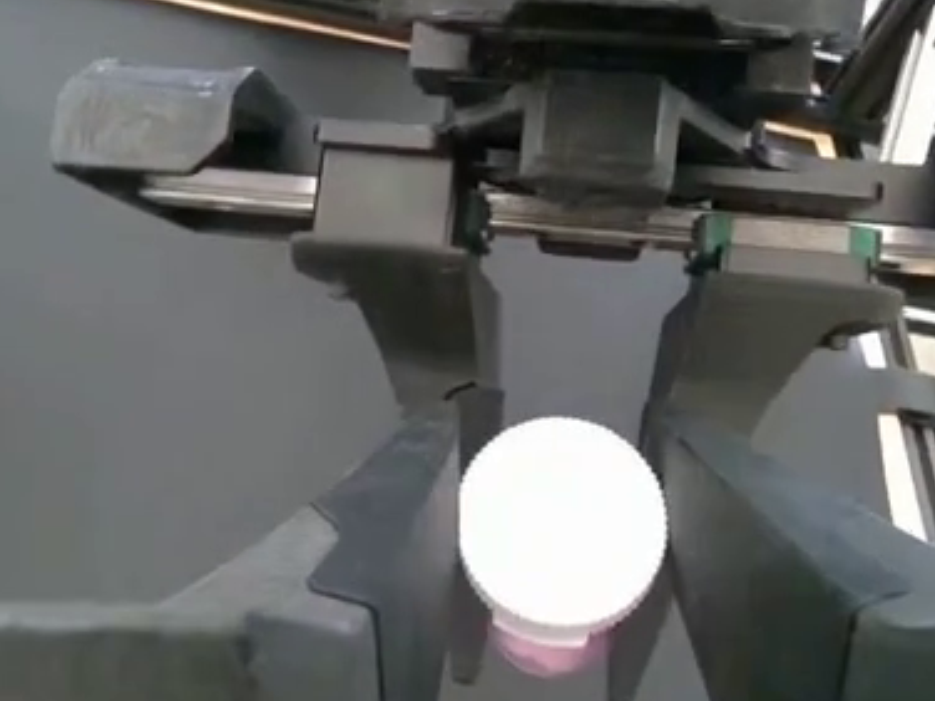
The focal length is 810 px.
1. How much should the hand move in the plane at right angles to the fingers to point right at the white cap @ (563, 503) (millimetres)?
right by 0mm, then down by 1mm
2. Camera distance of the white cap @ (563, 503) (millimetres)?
100mm
